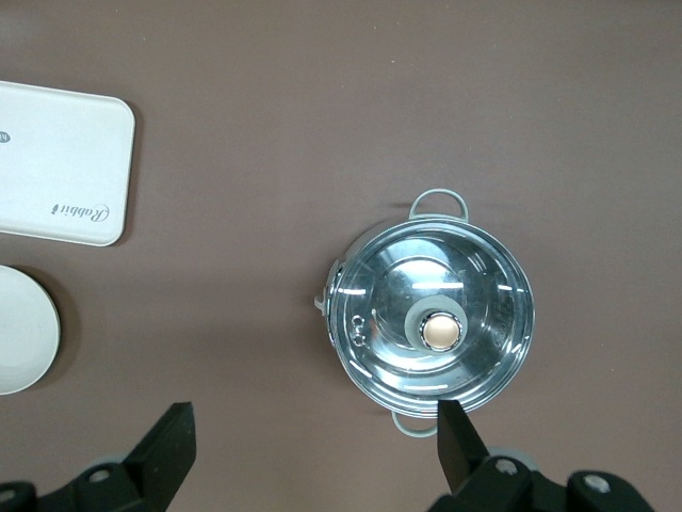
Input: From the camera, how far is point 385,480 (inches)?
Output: 25.1 inches
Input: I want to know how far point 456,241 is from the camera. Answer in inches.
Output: 20.9 inches
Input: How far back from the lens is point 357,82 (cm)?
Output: 59.7 centimeters
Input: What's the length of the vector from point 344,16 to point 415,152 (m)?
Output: 0.219 meters
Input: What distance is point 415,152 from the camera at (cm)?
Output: 60.2 centimeters
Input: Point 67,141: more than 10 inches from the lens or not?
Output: yes
